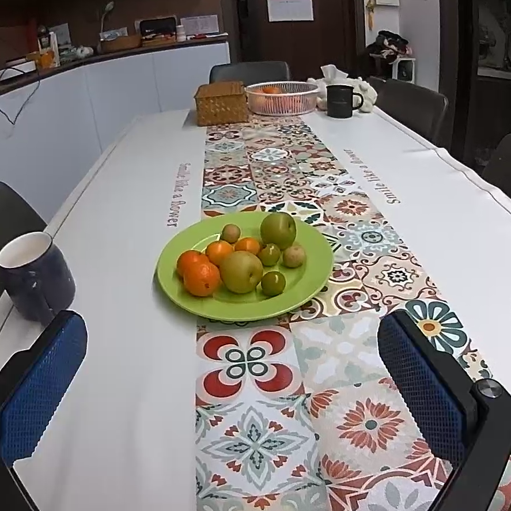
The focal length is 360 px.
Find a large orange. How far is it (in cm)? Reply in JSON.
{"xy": [202, 277], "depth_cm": 38.4}
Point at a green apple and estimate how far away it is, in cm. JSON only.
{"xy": [241, 269], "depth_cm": 39.1}
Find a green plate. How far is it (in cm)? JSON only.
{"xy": [224, 306], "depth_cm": 38.2}
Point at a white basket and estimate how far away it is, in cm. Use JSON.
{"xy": [295, 98], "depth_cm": 110.1}
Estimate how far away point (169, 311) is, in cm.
40.5
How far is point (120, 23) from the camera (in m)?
2.09
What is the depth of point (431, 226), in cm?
50.2
